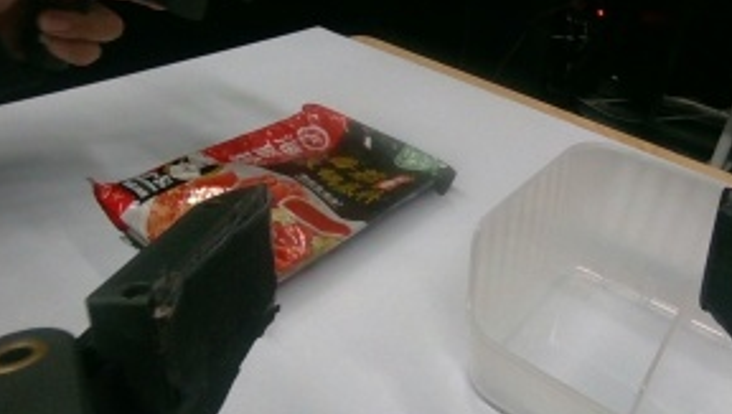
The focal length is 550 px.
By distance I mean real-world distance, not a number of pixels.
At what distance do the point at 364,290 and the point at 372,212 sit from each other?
53mm

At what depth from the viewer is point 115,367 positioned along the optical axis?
6.9cm

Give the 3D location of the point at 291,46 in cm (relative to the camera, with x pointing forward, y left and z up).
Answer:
(68.7, 8.9, 19.6)

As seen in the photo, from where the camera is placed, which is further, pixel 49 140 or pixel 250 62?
pixel 250 62

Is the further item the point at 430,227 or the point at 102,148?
the point at 102,148

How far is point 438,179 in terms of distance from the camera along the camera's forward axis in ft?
1.342

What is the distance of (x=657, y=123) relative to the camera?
1.920 metres

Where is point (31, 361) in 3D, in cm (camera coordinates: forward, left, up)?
(6.4, 3.5, -1.6)

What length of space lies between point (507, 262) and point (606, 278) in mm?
103

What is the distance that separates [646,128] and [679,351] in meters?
1.854

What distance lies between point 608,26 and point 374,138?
79.33 inches

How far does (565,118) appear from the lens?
0.573 meters

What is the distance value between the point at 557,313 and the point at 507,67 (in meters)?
1.552

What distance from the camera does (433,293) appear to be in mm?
342

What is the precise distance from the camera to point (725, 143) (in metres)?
1.562

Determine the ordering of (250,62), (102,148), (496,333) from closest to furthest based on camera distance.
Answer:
(496,333) → (102,148) → (250,62)

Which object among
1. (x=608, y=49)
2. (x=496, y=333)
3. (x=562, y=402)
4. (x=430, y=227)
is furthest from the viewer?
(x=608, y=49)

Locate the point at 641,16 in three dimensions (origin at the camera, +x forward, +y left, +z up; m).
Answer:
(2.005, -1.069, 0.740)

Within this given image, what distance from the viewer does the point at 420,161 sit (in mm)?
415

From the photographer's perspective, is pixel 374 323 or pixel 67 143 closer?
pixel 374 323

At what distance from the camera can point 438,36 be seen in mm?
1757

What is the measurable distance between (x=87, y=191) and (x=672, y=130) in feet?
6.490

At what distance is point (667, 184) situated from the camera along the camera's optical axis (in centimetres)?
29.4
